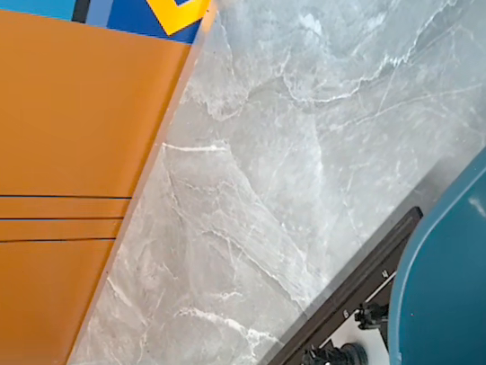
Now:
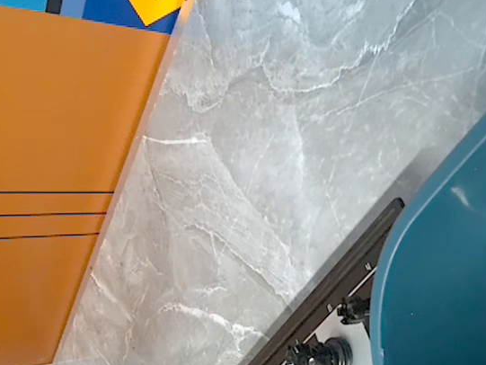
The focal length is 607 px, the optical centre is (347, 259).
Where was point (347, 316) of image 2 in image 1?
[364, 322]
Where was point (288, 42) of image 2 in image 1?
[309, 53]
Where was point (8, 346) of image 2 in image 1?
[21, 348]
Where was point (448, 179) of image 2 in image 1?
[467, 189]
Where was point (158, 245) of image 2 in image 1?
[175, 251]
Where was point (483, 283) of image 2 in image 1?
out of view
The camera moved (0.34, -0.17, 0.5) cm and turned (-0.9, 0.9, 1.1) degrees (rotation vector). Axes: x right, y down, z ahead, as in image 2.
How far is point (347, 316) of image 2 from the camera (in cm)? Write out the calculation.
Match in image 1: (364, 322)
Lens distortion: small
Without the rotation = (364, 322) rotated by (0.9, -0.9, -1.1) degrees = (356, 312)
Shift in x = 356 - 347 = 9 px, too small to triangulate
Depth by eye ≈ 24.6 cm
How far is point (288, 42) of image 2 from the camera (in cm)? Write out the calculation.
Match in image 1: (309, 53)
Lens distortion: small, but non-square pixels can throw off triangulation
Depth by eye ≈ 34.3 cm
